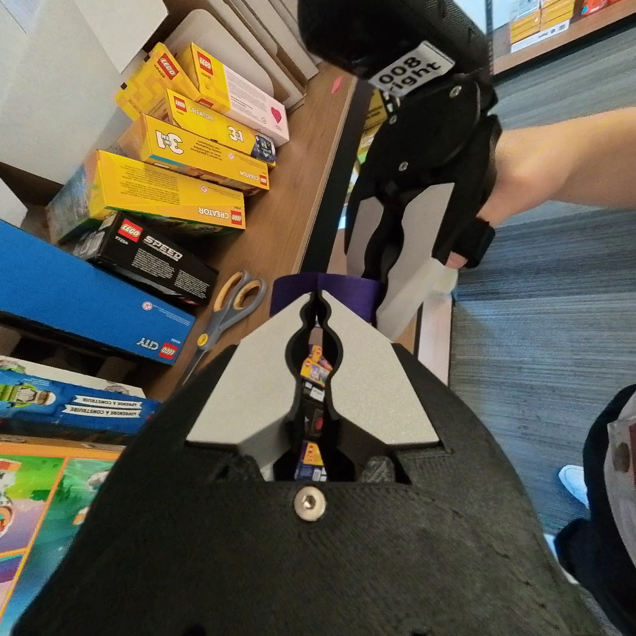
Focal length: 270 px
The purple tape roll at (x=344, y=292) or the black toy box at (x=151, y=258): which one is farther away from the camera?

black toy box

